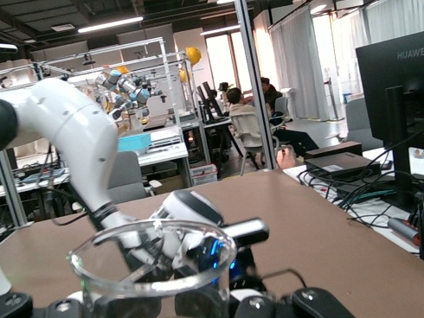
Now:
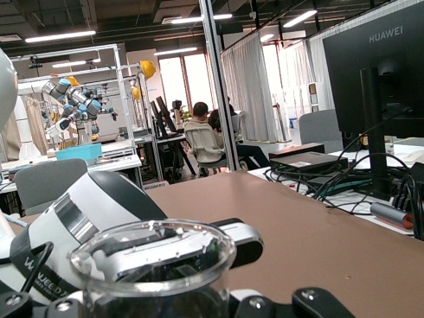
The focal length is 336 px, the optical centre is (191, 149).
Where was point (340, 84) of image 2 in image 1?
[372, 93]
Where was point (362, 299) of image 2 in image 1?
[354, 314]
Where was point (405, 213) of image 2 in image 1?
[416, 231]
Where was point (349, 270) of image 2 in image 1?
[350, 286]
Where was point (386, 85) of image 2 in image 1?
[413, 101]
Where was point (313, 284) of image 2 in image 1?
hidden
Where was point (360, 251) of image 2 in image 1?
[365, 268]
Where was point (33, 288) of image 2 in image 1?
hidden
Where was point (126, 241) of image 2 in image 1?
moved
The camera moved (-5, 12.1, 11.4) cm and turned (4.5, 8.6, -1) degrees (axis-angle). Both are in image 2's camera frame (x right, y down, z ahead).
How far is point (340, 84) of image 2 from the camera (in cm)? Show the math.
Same point in image 1: (372, 93)
Lens distortion: small
Corrected for the turn = (372, 93) rotated by (-4.5, -8.6, 1) degrees = (311, 125)
Parallax in y = 125 - 84 = 41 px
Pixels from centre = 125 - 149 = -24 px
Depth = (focal length × move down - pixels from centre × move ahead) / parallax = (336 × 12.1 - (-24) × 11.4) / 41 = (4065.6 - (-273.6)) / 41 = 4339.2 / 41 = 105.8 cm
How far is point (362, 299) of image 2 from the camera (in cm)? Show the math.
Same point in image 1: (354, 314)
Lens distortion: small
Corrected for the turn = (354, 314) rotated by (-4.5, -8.6, 1) degrees = (298, 339)
Parallax in x = 298 - 362 = -64 px
Pixels from centre = 298 - 191 = 107 px
Depth = (focal length × move right - pixels from centre × move ahead) / parallax = (336 × (-5) - 107 × 11.4) / (-64) = (-1680 - 1219.8) / (-64) = -2899.8 / (-64) = 45.3 cm
